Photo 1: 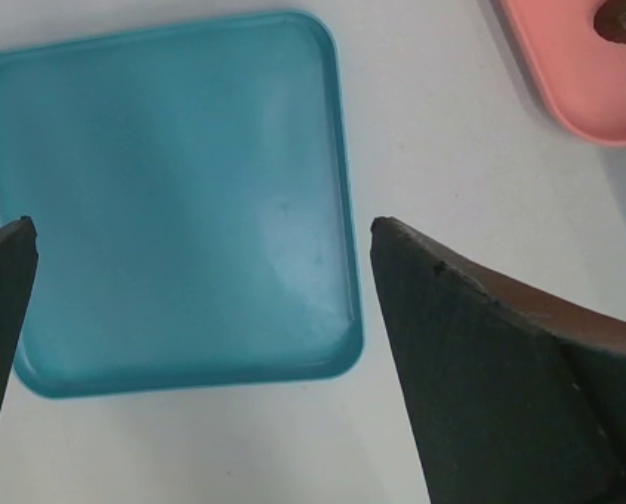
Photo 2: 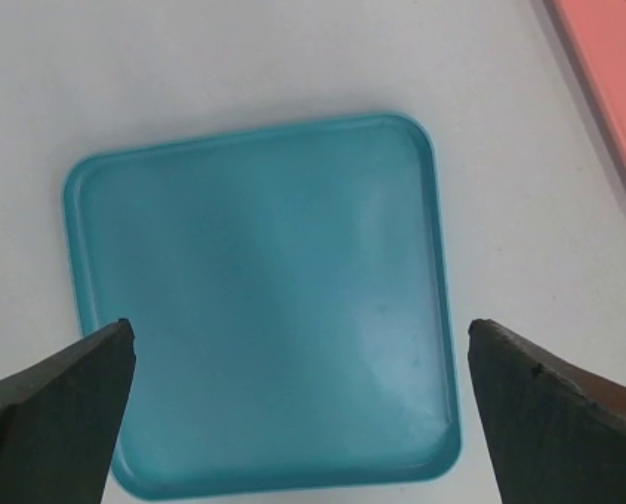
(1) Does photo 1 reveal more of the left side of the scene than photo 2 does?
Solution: no
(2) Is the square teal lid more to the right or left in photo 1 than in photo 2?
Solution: left
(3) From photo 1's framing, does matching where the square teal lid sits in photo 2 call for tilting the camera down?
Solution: no
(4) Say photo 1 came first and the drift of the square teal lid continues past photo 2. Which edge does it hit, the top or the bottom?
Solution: the bottom
